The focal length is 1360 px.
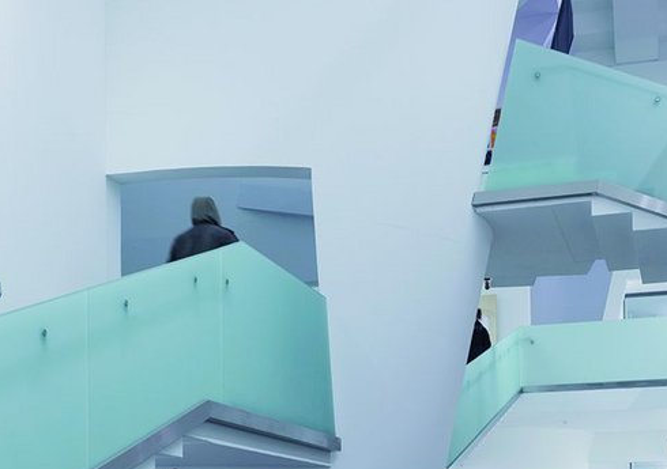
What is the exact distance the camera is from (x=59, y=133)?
1129 cm

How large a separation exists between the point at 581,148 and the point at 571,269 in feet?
9.72

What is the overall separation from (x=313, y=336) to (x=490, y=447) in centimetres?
1299

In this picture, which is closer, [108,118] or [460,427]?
[108,118]

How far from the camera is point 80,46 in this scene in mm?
11893

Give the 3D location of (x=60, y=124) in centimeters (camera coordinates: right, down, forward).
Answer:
(-229, -93, 1133)

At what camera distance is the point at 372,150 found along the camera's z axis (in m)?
11.7

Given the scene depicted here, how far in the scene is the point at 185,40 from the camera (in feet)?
40.2

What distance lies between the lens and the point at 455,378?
11969mm

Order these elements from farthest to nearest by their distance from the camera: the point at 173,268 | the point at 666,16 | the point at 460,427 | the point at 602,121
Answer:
the point at 666,16
the point at 460,427
the point at 602,121
the point at 173,268

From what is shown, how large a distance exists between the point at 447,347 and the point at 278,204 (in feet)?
24.4

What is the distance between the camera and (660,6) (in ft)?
58.8

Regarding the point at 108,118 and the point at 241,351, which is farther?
the point at 108,118

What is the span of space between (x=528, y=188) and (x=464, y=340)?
5.34 feet

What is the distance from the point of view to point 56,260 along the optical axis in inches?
437

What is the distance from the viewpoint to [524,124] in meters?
10.9

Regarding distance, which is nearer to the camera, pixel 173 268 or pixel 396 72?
pixel 173 268

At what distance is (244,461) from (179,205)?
815 centimetres

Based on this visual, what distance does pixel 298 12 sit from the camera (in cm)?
1202

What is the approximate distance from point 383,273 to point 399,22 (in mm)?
2163

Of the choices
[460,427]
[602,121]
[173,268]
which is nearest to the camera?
[173,268]

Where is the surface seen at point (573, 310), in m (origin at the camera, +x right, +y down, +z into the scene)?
(3.88, 1.24, 22.25)

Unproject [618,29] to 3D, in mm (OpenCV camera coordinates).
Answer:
(3696, -2667, 17982)
